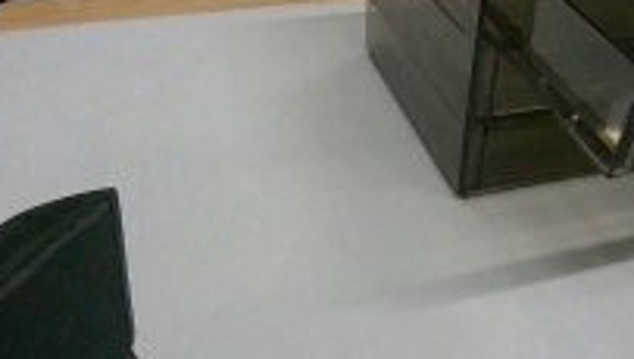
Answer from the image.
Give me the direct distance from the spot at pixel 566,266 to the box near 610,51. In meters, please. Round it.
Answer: ~0.10 meters
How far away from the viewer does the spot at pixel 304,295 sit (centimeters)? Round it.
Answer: ~23 centimeters
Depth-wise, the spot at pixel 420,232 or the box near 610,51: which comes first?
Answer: The box near 610,51
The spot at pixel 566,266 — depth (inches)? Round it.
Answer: ~9 inches
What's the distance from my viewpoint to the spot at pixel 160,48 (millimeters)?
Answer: ~380 millimeters
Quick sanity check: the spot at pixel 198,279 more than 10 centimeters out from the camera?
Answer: Yes
